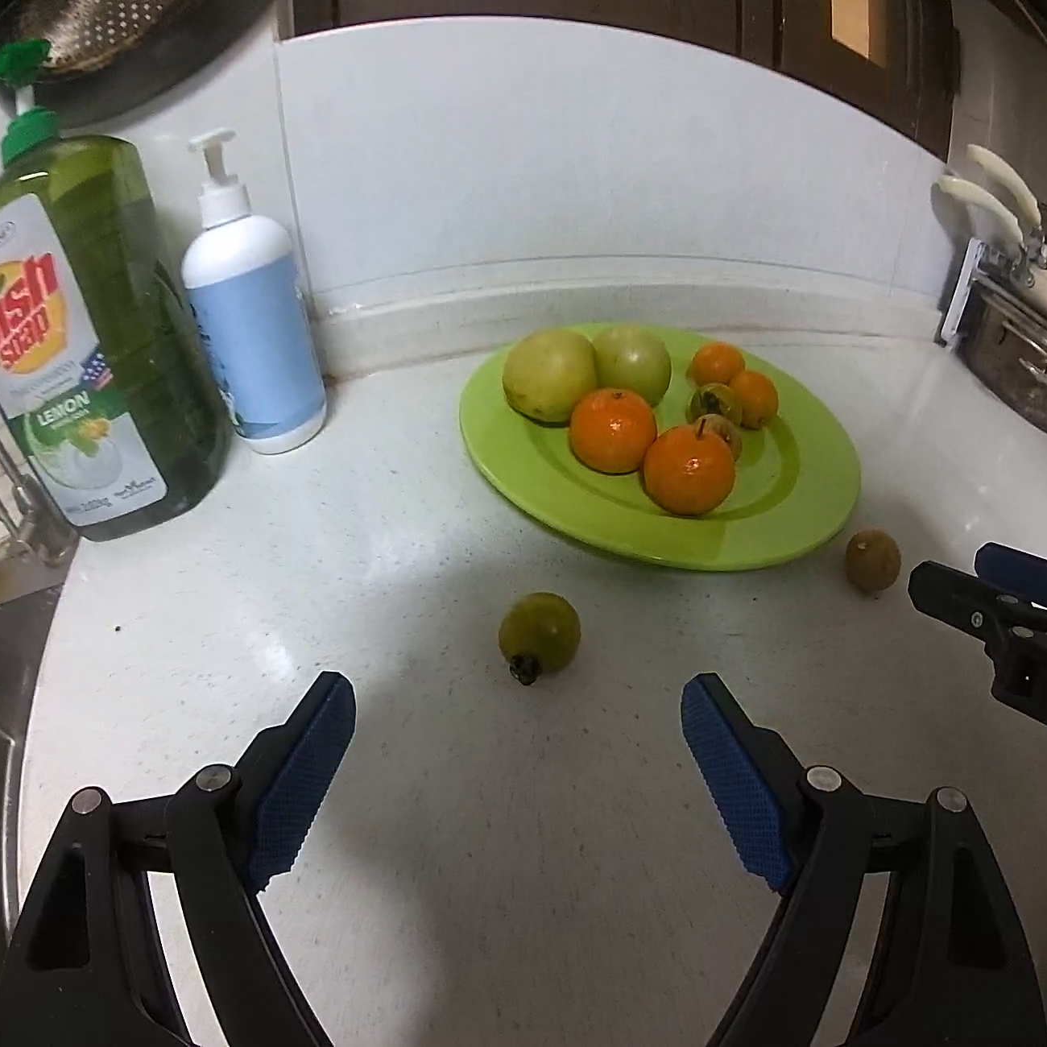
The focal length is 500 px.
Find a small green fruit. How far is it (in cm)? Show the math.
Pixel: (540, 635)
Edges: (501, 652), (579, 617)
Size in the image = sqrt((579 - 501)^2 + (652 - 617)^2) = 85 px
Real size ≈ 2.8 cm
Depth = focal length * real size / size in the image = 500 * 2.8 / 85 = 16.5 cm
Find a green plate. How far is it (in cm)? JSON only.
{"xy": [806, 515], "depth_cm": 20.2}
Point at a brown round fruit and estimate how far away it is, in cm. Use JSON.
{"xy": [872, 560], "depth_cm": 17.9}
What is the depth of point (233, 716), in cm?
15.8
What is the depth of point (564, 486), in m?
0.217
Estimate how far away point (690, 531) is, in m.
0.198
